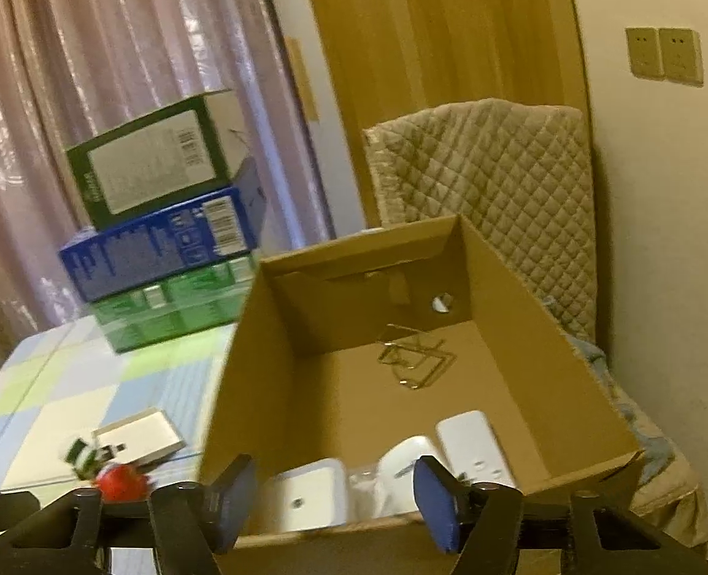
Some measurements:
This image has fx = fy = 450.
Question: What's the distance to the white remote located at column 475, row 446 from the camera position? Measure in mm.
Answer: 327

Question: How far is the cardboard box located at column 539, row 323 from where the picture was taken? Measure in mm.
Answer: 288

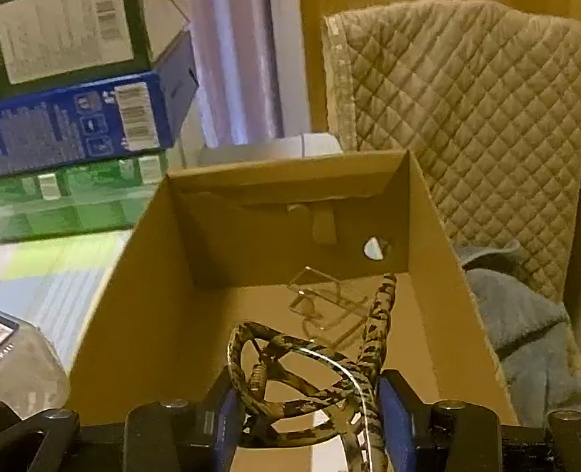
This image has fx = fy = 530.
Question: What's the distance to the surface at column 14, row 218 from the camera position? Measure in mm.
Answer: 619

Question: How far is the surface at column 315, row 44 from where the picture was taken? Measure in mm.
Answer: 735

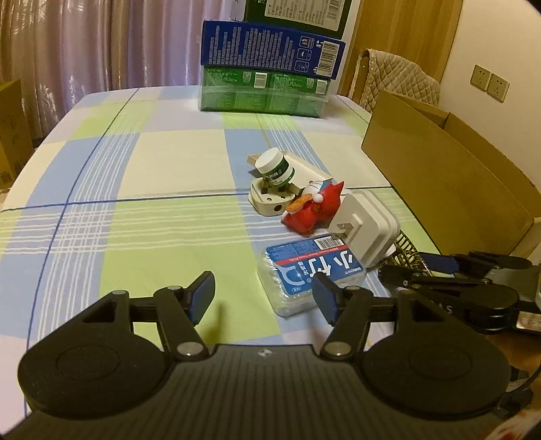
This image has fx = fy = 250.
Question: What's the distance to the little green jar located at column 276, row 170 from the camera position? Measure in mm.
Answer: 260

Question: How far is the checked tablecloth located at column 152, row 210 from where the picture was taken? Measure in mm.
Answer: 261

